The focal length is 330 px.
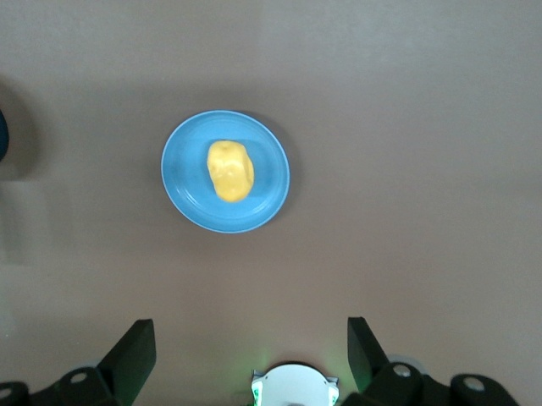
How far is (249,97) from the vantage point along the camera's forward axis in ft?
1.551

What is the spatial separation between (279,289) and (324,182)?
22.5cm

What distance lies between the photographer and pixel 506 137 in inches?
18.33

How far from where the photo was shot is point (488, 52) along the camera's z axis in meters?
0.424

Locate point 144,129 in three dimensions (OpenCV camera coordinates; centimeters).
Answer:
(-19.9, -11.5, 50.5)

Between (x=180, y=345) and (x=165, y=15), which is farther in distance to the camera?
(x=180, y=345)

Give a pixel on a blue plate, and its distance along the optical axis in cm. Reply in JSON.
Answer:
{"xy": [267, 198], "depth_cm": 52.5}

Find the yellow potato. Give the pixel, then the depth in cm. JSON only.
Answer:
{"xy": [231, 169], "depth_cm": 46.5}

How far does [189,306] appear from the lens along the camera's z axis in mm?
645

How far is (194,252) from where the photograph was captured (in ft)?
1.941

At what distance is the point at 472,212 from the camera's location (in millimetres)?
516

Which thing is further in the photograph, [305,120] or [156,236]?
[156,236]

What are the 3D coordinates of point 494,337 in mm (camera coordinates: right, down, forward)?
(420, 252, 614)

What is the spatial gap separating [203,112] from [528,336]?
0.707 m

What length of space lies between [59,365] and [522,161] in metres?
1.006

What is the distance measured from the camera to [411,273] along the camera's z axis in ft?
1.875

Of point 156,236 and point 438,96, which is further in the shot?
point 156,236

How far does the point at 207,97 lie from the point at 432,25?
315 mm

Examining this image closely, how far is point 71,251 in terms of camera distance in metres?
0.613
